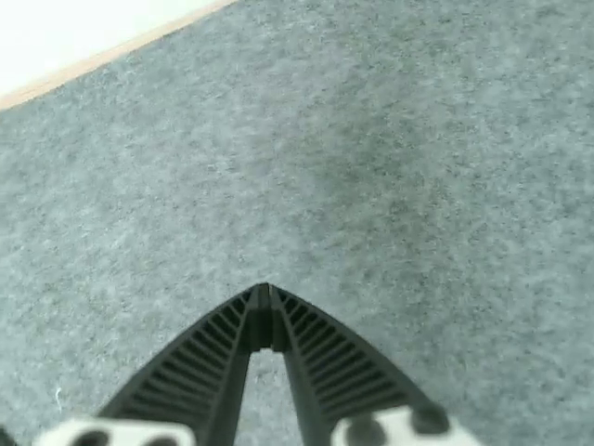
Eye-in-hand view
[INFO] distance camera to the spot at (418, 398): 8.2 centimetres
[INFO] Euclidean the spot at (203, 264)–the spot at (582, 366): 20.8 centimetres
[INFO] the spot at (377, 63) camera distance: 25.6 centimetres
[INFO] the spot at (320, 208) depth (from camera): 24.4 centimetres
[INFO] camera range gap the spot at (274, 420) over the spot at (360, 349): 12.7 centimetres
